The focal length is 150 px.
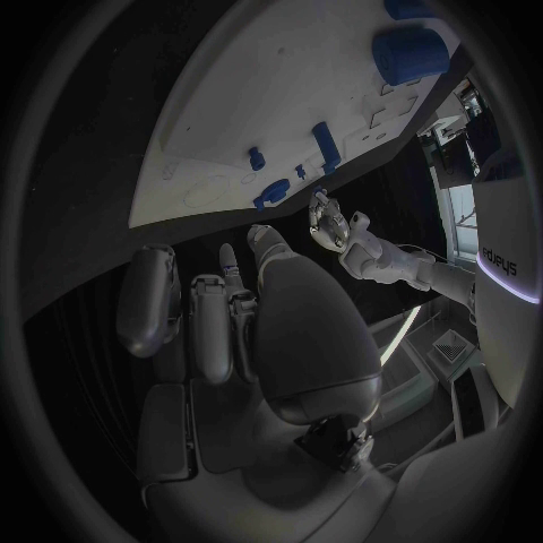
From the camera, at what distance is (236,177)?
0.184m

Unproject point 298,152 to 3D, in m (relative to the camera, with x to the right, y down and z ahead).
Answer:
(0.036, -0.114, 0.160)

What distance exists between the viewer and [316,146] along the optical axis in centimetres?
19.3

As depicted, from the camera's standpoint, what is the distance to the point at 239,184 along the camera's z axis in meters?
0.207

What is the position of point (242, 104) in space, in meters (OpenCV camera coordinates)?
(-0.016, -0.081, 0.071)

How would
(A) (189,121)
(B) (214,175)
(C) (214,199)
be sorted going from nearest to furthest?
(A) (189,121) → (B) (214,175) → (C) (214,199)

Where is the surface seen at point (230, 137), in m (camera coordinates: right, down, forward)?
(-0.028, -0.079, 0.094)

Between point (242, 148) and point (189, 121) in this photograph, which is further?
point (242, 148)

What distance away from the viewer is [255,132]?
10.2cm

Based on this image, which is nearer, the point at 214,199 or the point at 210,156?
the point at 210,156

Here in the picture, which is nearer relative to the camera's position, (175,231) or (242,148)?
(242,148)

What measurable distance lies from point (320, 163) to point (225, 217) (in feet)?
0.712

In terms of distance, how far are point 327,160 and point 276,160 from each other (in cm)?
6.0

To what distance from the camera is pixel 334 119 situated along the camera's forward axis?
0.389ft

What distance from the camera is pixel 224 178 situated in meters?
0.170

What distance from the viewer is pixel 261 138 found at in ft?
0.368

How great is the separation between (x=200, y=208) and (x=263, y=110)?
16.3 centimetres

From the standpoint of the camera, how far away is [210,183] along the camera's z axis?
6.48 inches

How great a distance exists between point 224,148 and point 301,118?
0.227 feet

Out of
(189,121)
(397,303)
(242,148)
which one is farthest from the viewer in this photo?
(397,303)

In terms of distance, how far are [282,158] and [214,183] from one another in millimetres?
86

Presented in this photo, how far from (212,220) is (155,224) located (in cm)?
12.6

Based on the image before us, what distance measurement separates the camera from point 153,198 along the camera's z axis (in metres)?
0.122
